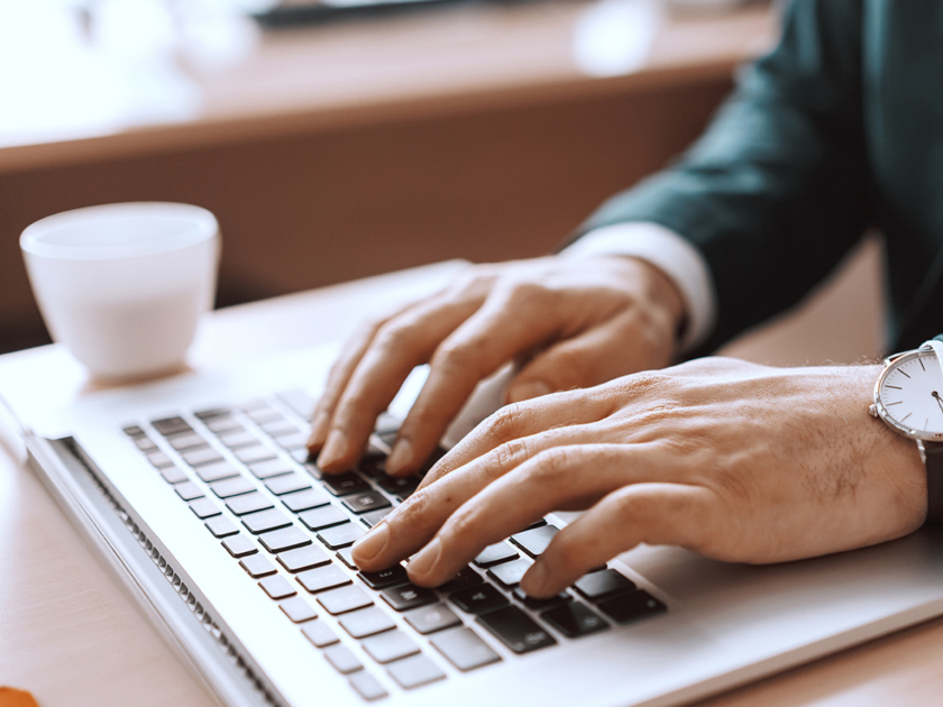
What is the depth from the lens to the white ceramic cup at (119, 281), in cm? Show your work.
Edges: (20, 243), (221, 243)
True size parallel to the image plane ≈ 11.7 cm
Size in the image = 221 - 20 = 201 px
Focal length ≈ 1210 px
Distance = focal length · true size / size in the image = 1210 · 11.7 / 201 = 70.4 cm
